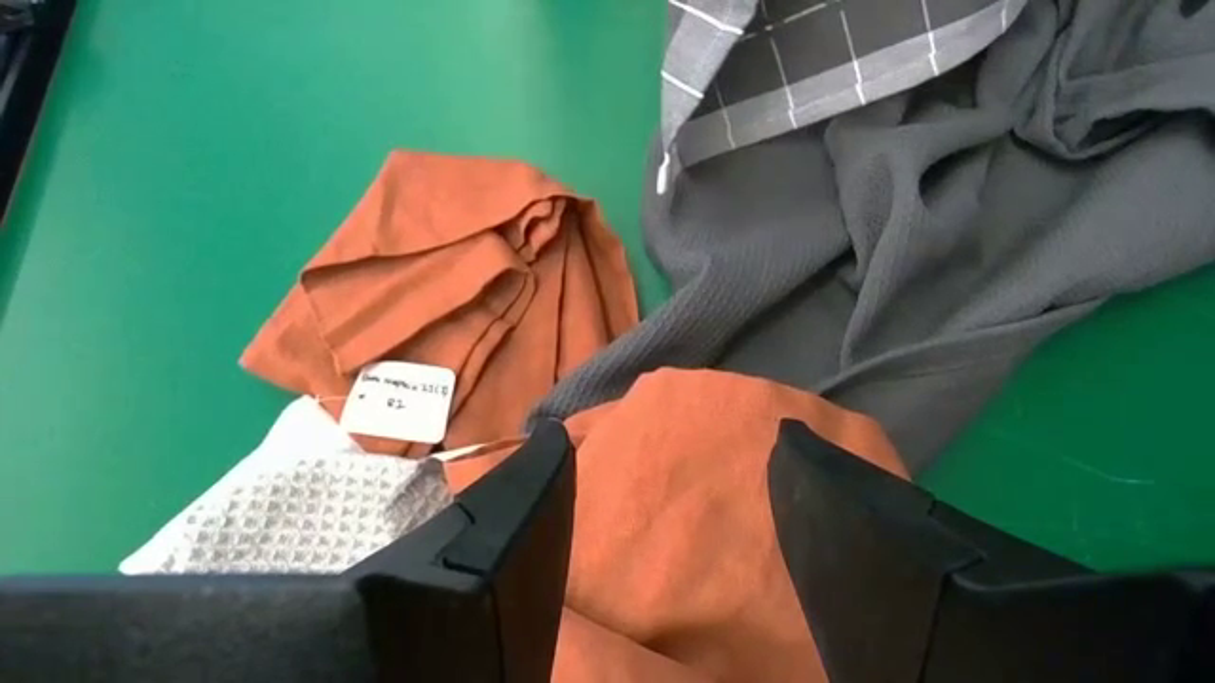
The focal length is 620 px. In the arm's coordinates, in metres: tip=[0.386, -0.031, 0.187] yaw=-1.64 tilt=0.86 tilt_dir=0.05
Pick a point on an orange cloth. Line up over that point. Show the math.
Orange cloth: pixel (665, 494)
Where the gripper would land: (689, 548)
Gap right in the image ≈ -0.006 m
Gap up in the image ≈ 0.016 m
Image right, in the arm's axes = (cos(yaw), sin(yaw)) = (cos(-1.64), sin(-1.64)) = (-0.069, -0.998)
Image up, in the arm's axes = (-sin(yaw), cos(yaw)) = (0.998, -0.069)
Move = gap right × image right + gap up × image up = -0.006 × (-0.069, -0.998) + 0.016 × (0.998, -0.069) = (0.016, 0.005) m
New position = tip + move = (0.386, -0.031) + (0.016, 0.005) = (0.402, -0.026) m
Length of the move = √(0.016² + 0.005²) = 0.017 m
Already lined up (within 0.02 m)? 0.017 < 0.02, so yes
